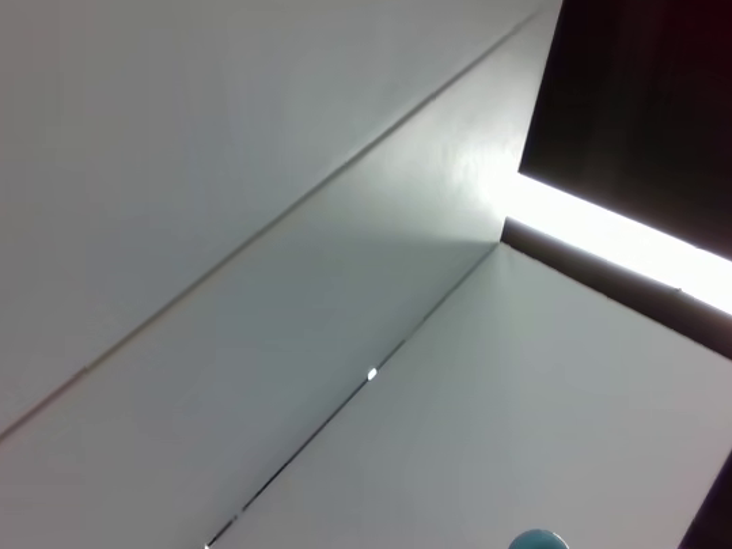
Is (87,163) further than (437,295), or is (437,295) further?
(437,295)

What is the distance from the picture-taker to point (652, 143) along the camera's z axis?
309.6cm

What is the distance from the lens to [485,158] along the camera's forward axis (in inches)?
40.25

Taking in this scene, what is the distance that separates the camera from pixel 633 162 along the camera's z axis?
3.195m

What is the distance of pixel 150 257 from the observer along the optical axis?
57.1 centimetres

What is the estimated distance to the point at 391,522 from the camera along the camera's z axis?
36.09 inches

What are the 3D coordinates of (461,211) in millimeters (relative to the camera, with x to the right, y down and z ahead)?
(119, -79, 1042)

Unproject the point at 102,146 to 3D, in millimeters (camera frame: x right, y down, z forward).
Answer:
(-157, -77, 489)

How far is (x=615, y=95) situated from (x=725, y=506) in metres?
1.801

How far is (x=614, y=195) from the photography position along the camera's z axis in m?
3.344

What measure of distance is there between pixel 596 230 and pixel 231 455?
8.371ft

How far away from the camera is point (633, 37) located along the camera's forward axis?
9.519 feet

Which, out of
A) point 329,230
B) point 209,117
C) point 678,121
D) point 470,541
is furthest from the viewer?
point 678,121

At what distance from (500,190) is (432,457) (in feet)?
1.244

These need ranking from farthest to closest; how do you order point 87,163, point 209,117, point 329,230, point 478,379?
point 478,379
point 329,230
point 209,117
point 87,163

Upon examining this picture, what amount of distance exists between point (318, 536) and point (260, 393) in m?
0.206

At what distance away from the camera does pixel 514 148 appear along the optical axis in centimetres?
109.1

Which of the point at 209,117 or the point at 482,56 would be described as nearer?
the point at 209,117

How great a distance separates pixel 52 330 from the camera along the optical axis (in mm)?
526

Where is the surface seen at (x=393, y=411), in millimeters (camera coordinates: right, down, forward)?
(33, 167, 1014)

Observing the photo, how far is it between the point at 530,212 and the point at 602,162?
35.1cm

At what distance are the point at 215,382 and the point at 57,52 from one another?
36.0 cm

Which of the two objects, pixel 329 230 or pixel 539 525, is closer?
pixel 329 230
